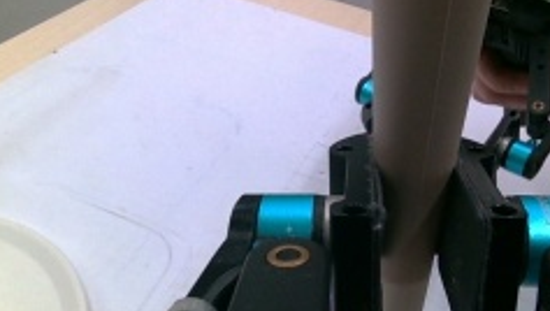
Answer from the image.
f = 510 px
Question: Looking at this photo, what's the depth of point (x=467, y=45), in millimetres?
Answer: 70 millimetres.

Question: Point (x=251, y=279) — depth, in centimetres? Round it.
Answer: 7 centimetres.

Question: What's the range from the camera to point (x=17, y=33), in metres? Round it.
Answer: 1.73 metres.

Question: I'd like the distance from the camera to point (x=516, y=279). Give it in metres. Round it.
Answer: 0.07 metres.

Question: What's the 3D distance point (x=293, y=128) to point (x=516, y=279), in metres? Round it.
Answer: 0.36 metres.

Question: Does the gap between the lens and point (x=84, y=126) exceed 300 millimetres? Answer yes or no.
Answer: Yes.

